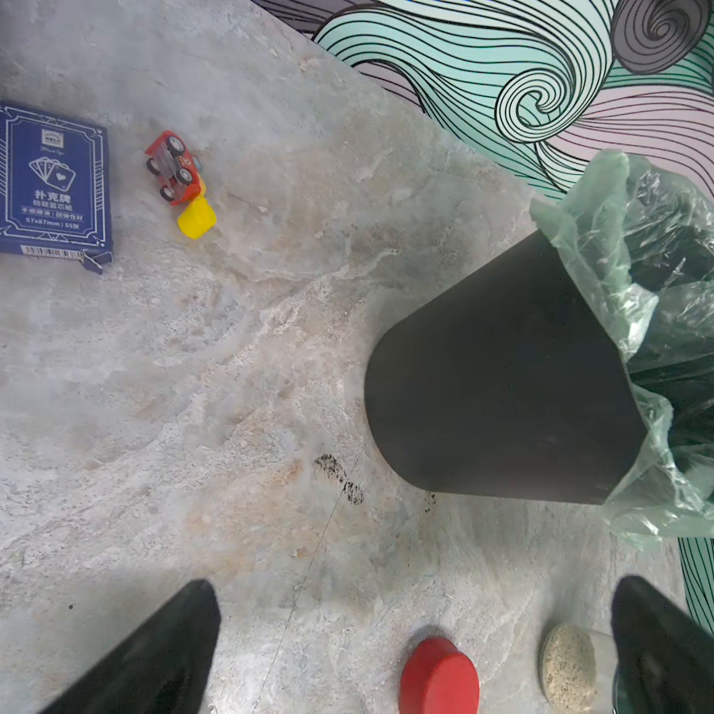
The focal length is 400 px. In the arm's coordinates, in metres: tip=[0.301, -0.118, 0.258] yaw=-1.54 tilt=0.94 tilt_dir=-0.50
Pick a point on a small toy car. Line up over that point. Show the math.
Small toy car: pixel (174, 165)
Spot straight below the gripper: (216, 527)
Error right in the picture: about -0.067 m
Error up in the picture: about 0.246 m
Picture right, in the arm's axes = (cos(yaw), sin(yaw)) = (cos(-1.54), sin(-1.54)) = (0.031, -1.000)
Picture up, in the arm's axes = (-sin(yaw), cos(yaw)) = (1.000, 0.031)
Move = error right * picture right + error up * picture up = -0.067 * (0.031, -1.000) + 0.246 * (1.000, 0.031) = (0.244, 0.075) m
Target = tip + move = (0.301, -0.118) + (0.244, 0.075) = (0.545, -0.043) m
Distance to move = sqrt(0.244^2 + 0.075^2) = 0.255 m
Lined up before moving (within 0.02 m)? 0.255 >= 0.02, so no
